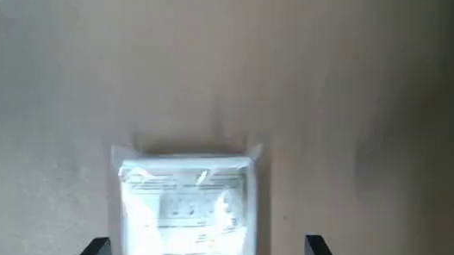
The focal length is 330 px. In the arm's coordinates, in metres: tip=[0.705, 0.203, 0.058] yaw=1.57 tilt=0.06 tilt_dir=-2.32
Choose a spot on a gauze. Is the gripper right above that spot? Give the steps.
Gauze: pixel (187, 238)
Going straight down, the gripper lands at: (217, 212)
Gap right in the picture ≈ -0.018 m
Gap up in the picture ≈ -0.014 m
Picture right, in the arm's axes = (cos(yaw), sin(yaw)) = (cos(1.57), sin(1.57)) = (0.001, 1.000)
Picture up, in the arm's axes = (-sin(yaw), cos(yaw)) = (-1.000, 0.001)
Move = gap right * picture right + gap up * picture up = -0.018 * (0.001, 1.000) + (-0.014) * (-1.000, 0.001) = (0.014, -0.018) m
New position = tip + move = (0.705, 0.203) + (0.014, -0.018) = (0.719, 0.185) m
Length of the move = sqrt(0.014^2 + (-0.018)^2) = 0.023 m
Lined up (within 0.02 m)? 0.023 >= 0.02, so no
